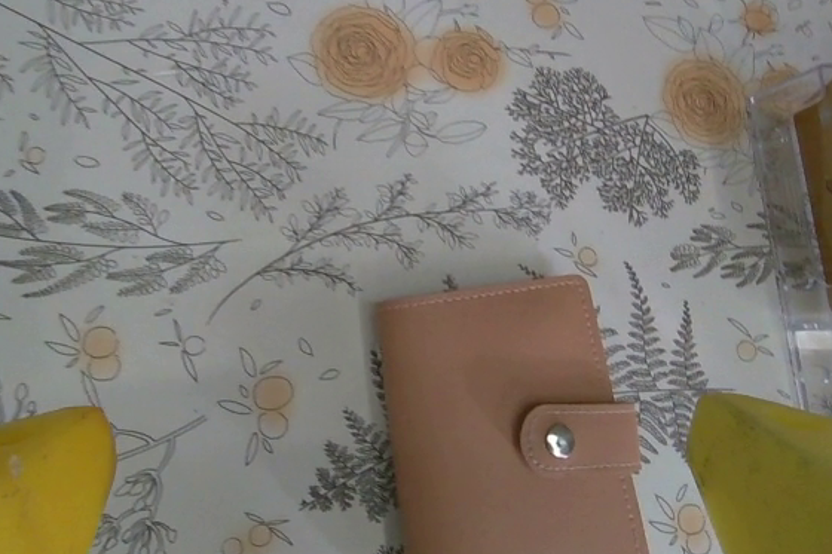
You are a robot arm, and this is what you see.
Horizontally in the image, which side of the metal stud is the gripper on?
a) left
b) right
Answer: a
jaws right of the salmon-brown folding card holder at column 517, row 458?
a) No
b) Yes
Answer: a
